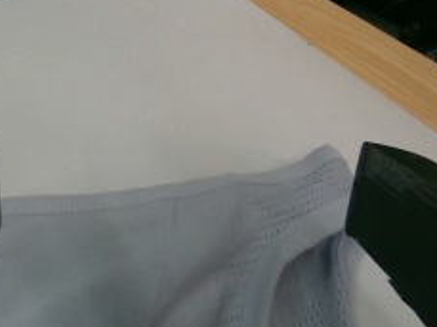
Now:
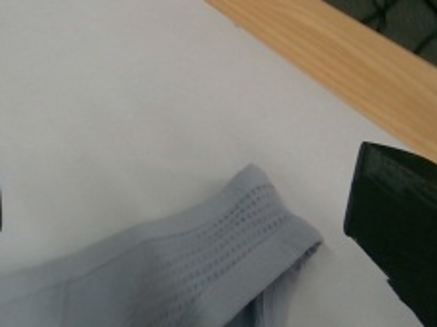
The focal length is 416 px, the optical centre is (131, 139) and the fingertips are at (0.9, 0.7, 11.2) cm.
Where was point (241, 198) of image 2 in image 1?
[319, 166]
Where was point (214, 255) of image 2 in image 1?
[297, 202]
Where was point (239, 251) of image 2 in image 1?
[317, 202]
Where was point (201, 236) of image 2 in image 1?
[283, 188]
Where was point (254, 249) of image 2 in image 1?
[332, 202]
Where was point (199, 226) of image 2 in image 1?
[282, 182]
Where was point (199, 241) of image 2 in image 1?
[281, 191]
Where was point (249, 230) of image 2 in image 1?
[326, 188]
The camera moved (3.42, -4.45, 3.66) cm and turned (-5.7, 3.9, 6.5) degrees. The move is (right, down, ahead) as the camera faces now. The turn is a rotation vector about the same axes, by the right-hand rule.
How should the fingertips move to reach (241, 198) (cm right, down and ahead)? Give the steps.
In image 1: (319, 166)
Lens distortion: small
Corrected for the turn = (319, 166) rotated by (5.7, -3.9, -6.5) degrees = (286, 105)
Parallax in y = 105 - 198 = -93 px
Pixels from centre = 105 - 139 = -34 px
Depth = (focal length * move down - pixels from centre * move ahead) / parallax = (416 * (-4.45) - (-34) * 3.66) / (-93) = (-1851.2 - (-124.44)) / (-93) = -1726.76 / (-93) = 18.6 cm
Right of the camera = (x - centre x) * depth / focal length = (241 - 131) * 18.6 / 416 = 4.9 cm
Down from the camera = (y - centre y) * depth / focal length = (198 - 139) * 18.6 / 416 = 2.6 cm
From the fingertips = (right, down, depth) - fingertips = (4.9, 2.6, 18.6) - (0.9, 0.7, 11.2) = (4.0, 1.9, 7.4) cm
Between the fingers? no
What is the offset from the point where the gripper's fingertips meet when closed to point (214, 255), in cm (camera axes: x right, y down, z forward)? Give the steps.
In image 1: (297, 202)
Lens distortion: small
Corrected for the turn = (297, 202) rotated by (5.7, -3.9, -6.5) degrees = (267, 142)
Parallax in y = 142 - 255 = -113 px
Pixels from centre = 142 - 139 = 3 px
Depth = (focal length * move down - pixels from centre * move ahead) / parallax = (416 * (-4.45) - 3 * 3.66) / (-113) = (-1851.2 - 10.98) / (-113) = -1862.18 / (-113) = 16.5 cm
Right of the camera = (x - centre x) * depth / focal length = (214 - 131) * 16.5 / 416 = 3.3 cm
Down from the camera = (y - centre y) * depth / focal length = (255 - 139) * 16.5 / 416 = 4.6 cm
From the fingertips = (right, down, depth) - fingertips = (3.3, 4.6, 16.5) - (0.9, 0.7, 11.2) = (2.4, 3.9, 5.3) cm
Between the fingers? no
